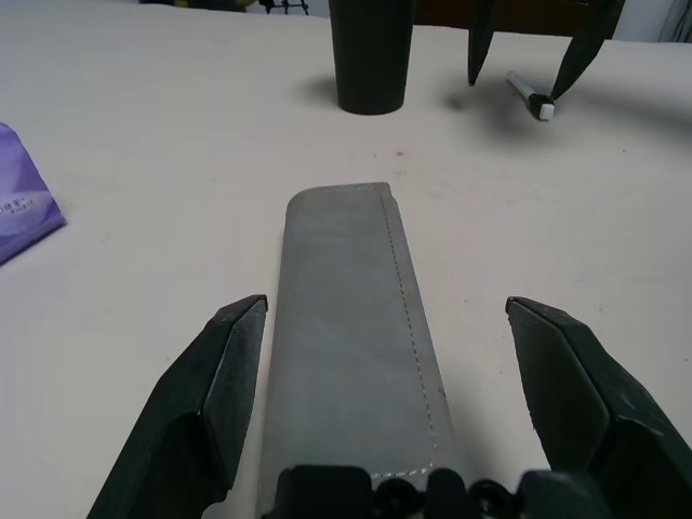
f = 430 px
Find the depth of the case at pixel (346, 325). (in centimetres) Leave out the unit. 15.0
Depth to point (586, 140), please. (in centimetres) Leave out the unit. 32.0
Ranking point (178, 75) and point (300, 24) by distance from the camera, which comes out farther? point (300, 24)
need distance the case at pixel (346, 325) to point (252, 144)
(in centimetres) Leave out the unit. 22.4
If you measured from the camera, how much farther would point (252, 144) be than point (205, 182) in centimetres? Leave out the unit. 4.3
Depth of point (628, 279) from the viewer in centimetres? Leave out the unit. 20.3
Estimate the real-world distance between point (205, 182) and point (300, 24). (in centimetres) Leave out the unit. 49.3
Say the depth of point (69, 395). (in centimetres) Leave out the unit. 16.2
